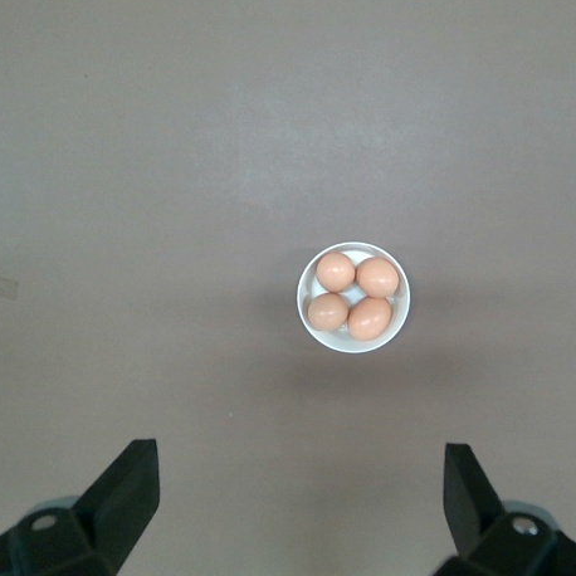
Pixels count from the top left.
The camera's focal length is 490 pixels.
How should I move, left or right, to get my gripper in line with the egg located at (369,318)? Right
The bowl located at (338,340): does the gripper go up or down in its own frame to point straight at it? Down
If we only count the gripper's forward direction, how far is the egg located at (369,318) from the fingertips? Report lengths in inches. About 14.0in
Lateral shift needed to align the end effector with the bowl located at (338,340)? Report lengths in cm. 1.6cm right
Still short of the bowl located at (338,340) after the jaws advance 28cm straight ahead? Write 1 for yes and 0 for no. 1
